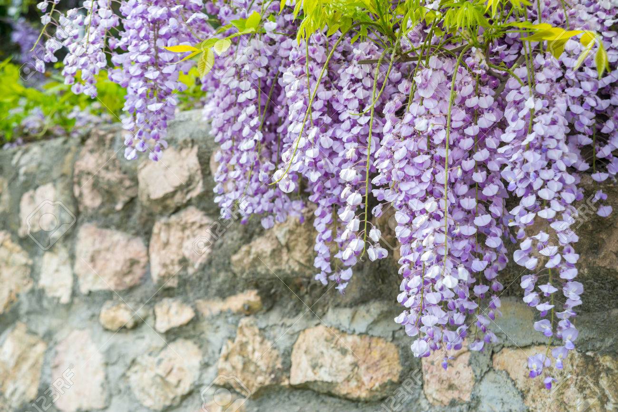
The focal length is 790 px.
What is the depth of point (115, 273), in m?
1.217
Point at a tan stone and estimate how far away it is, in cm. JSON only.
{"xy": [344, 363], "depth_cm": 102.1}
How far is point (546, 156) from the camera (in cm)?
77.0
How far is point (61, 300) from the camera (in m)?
1.287
